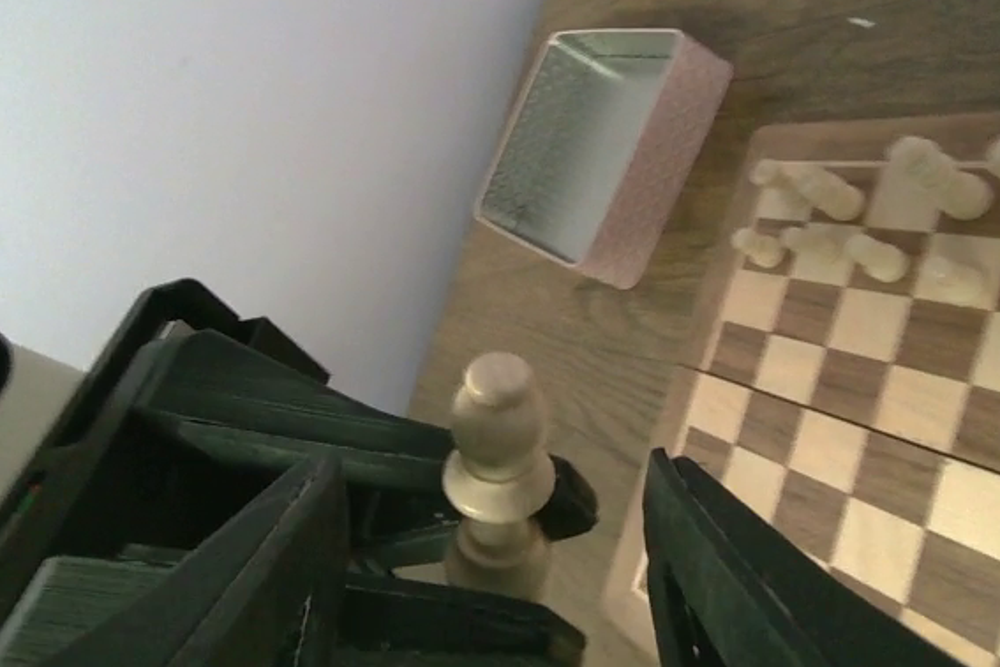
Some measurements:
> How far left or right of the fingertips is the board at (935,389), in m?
right by 0.177 m
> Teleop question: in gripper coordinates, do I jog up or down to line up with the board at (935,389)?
down
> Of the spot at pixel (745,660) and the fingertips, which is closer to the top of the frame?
the fingertips
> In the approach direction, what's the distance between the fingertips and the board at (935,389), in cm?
15.3 cm
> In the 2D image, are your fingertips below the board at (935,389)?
yes
